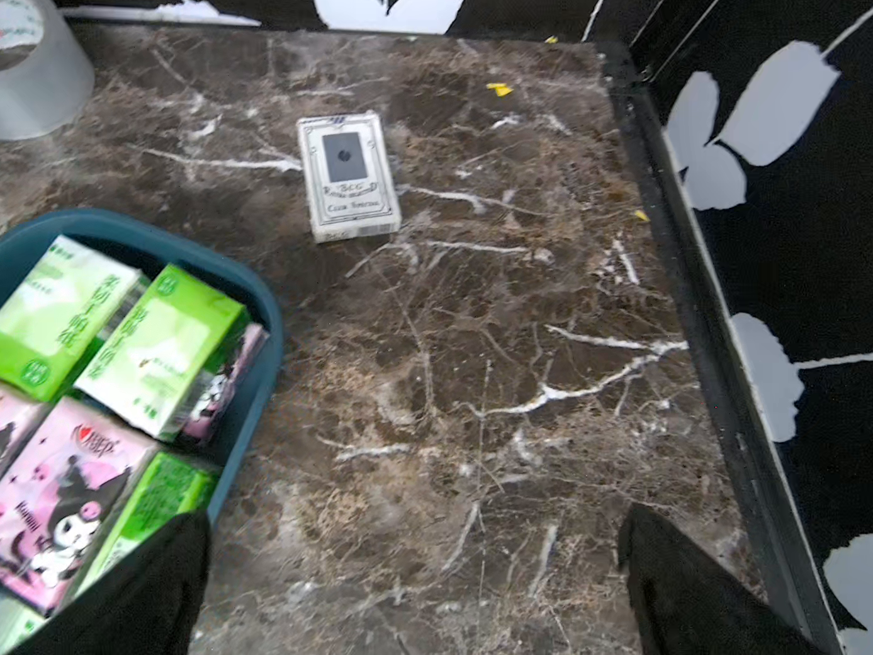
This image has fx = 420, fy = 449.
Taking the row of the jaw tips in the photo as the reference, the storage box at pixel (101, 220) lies above it.
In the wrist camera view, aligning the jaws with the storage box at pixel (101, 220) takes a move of 17.4 cm left and 1.3 cm up.
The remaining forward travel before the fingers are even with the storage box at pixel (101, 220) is 16.2 cm.
